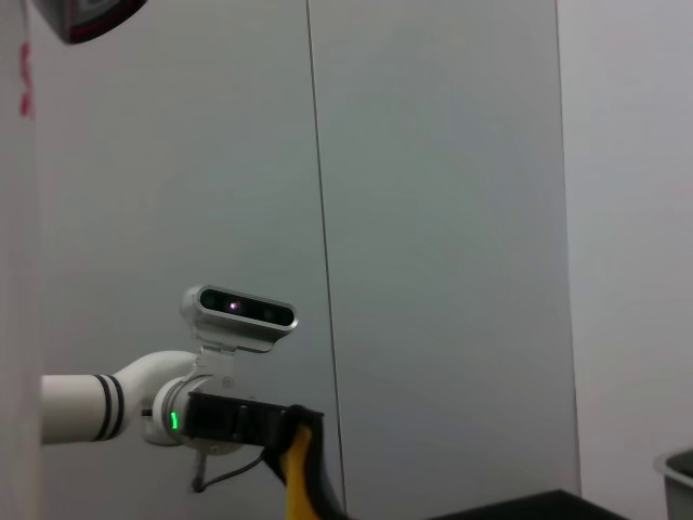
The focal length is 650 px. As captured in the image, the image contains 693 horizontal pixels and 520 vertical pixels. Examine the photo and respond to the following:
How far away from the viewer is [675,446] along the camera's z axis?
858mm

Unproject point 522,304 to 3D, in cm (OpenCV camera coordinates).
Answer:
(24.5, 6.3, 95.6)

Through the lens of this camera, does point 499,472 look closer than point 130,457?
No

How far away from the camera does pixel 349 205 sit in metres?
0.866

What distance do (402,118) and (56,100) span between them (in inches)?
16.77

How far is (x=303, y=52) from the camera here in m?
0.845

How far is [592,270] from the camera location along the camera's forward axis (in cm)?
94.8

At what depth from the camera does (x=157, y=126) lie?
783 mm

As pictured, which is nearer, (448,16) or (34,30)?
(34,30)

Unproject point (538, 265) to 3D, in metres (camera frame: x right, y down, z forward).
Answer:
(0.271, 0.006, 0.965)

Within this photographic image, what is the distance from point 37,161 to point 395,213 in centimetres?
43.9

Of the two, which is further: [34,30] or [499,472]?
[499,472]

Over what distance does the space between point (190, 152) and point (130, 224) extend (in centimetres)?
11.2

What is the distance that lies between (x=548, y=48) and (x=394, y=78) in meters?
0.254

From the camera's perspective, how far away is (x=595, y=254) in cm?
94.5

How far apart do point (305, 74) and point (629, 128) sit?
43.8 centimetres

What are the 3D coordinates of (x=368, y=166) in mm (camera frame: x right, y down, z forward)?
(20, -128, 874)

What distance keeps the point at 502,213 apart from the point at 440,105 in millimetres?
179

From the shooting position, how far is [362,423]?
873mm

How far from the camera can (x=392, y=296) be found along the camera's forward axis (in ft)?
2.911

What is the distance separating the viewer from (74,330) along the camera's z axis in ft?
2.468
